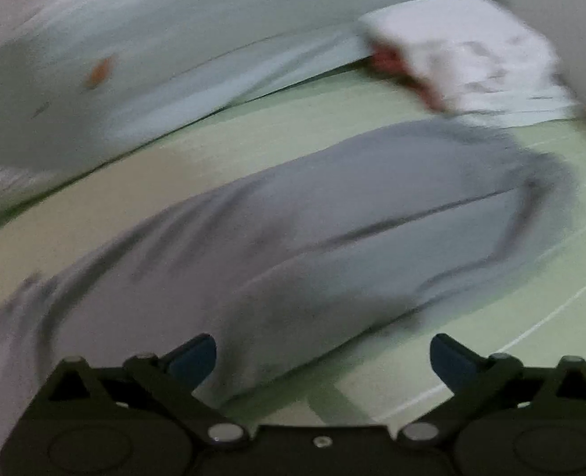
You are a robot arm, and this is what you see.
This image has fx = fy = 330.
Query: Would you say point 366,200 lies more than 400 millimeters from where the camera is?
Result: No
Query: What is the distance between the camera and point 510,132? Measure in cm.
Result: Approximately 36.3 centimeters.
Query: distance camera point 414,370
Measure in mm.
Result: About 184 millimeters.
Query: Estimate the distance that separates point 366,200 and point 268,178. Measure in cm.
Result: Close to 10.5 centimeters.
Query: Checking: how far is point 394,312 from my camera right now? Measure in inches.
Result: That's 7.9 inches.
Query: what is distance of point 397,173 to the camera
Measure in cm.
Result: Maybe 30.0 centimeters.
